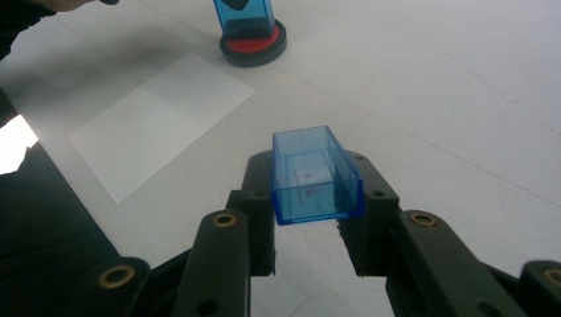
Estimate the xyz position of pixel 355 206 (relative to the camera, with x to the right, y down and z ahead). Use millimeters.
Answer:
(20, 13, 76)

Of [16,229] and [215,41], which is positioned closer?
[16,229]

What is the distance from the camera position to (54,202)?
22.3 cm

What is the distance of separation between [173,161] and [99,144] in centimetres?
8.0

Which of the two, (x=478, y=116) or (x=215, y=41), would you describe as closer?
(x=478, y=116)

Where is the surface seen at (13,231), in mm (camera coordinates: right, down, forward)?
(-185, 52, 199)

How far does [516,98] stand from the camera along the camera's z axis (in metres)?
0.22

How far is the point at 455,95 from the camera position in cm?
22.7

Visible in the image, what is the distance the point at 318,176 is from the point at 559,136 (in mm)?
210

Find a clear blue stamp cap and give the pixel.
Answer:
(315, 175)

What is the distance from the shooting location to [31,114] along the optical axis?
0.29 metres

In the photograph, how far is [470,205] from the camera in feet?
0.58

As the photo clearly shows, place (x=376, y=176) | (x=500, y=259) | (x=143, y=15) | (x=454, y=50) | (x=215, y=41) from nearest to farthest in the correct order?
(x=376, y=176) < (x=500, y=259) < (x=454, y=50) < (x=215, y=41) < (x=143, y=15)

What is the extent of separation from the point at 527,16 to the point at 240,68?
27.2cm

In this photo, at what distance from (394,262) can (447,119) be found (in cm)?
18.1

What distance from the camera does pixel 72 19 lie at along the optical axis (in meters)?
0.40

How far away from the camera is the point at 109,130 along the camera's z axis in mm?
263

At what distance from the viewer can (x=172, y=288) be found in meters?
0.06
